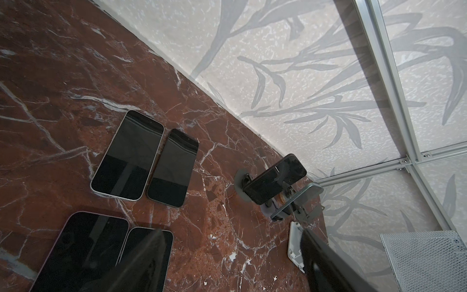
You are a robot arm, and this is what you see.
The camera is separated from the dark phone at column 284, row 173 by 0.385 m.
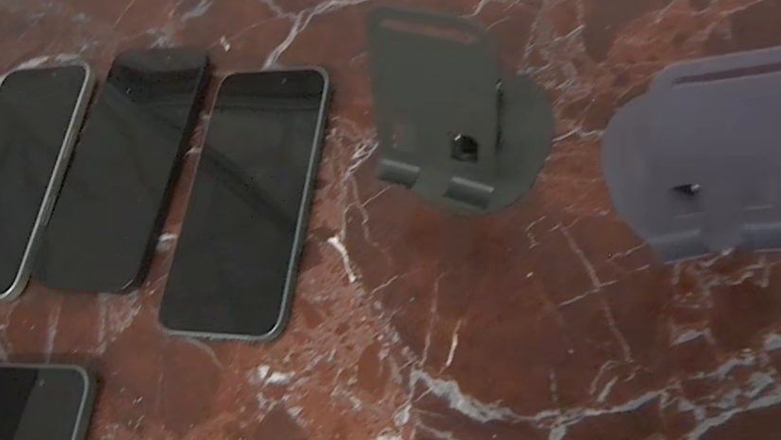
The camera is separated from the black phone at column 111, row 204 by 0.368 m.
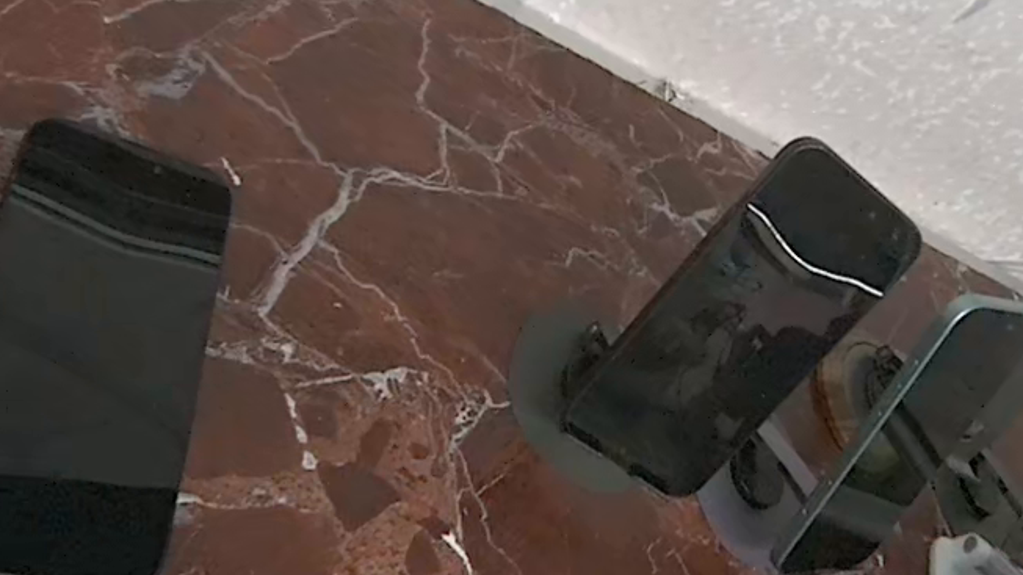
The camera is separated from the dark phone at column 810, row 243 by 0.398 m.
